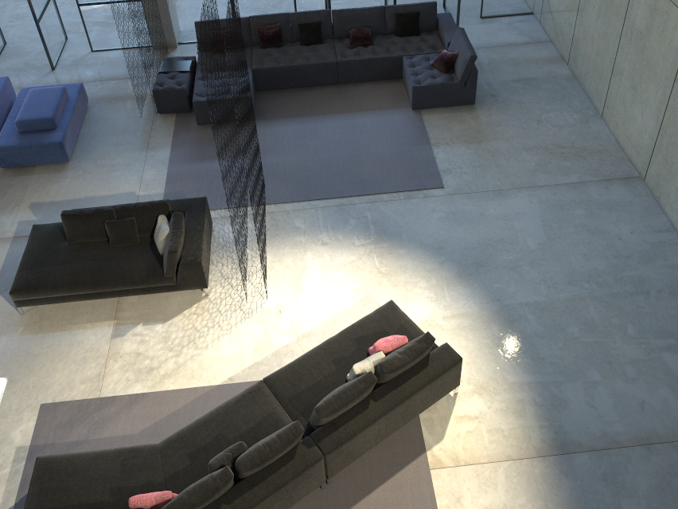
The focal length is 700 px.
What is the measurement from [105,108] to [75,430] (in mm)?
5420

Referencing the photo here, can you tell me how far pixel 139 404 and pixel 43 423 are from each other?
35.5 inches

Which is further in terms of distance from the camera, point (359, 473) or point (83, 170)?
point (83, 170)

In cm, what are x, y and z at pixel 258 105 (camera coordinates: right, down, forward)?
(-123, -225, 1039)

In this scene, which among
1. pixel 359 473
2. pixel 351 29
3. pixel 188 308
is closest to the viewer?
pixel 359 473

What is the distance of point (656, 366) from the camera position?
279 inches

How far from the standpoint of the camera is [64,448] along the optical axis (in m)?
6.77

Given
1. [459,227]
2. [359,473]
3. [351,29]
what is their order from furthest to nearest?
[351,29]
[459,227]
[359,473]

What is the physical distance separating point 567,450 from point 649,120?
168 inches

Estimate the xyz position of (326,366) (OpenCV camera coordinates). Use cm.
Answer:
(-11, 103, 674)

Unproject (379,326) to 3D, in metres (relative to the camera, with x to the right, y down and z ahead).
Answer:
(0.39, 0.70, 7.02)

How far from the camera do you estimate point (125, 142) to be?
9926 millimetres

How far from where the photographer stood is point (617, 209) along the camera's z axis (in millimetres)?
8558

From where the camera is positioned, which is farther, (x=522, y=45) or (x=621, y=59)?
(x=522, y=45)

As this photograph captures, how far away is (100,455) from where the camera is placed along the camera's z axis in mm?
6271

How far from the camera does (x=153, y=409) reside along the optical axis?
700cm

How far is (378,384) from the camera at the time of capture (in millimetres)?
6523

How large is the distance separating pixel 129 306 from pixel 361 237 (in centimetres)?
276

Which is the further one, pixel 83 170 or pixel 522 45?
pixel 522 45

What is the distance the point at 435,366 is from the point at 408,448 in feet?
2.55

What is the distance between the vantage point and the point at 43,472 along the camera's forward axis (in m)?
6.18

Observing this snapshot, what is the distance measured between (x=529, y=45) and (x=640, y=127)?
3.19m

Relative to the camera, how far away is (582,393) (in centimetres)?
691
